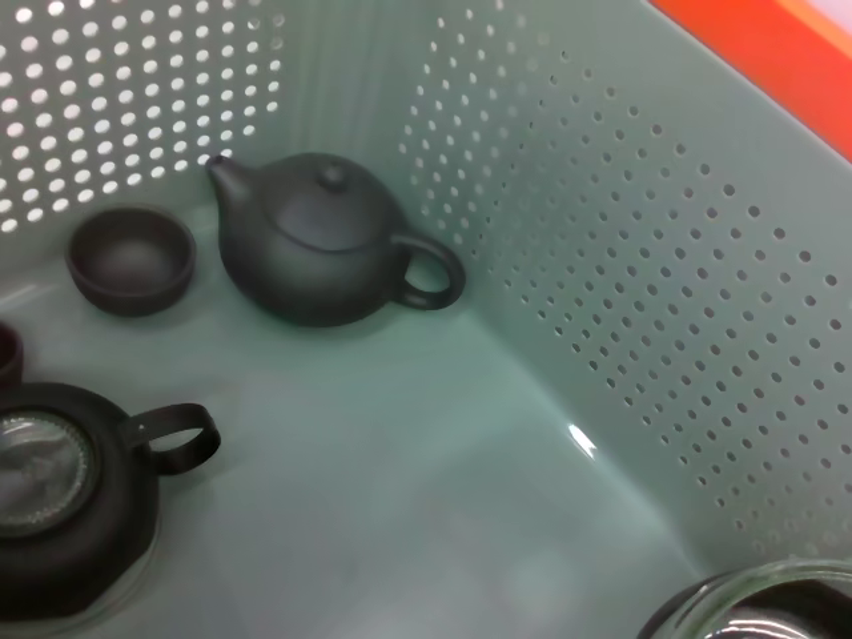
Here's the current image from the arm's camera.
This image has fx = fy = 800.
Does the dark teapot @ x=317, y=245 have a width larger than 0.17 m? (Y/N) N.
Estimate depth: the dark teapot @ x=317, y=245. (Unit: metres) Approximately 0.320 m.
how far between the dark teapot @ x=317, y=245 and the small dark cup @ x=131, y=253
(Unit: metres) Approximately 0.076 m.
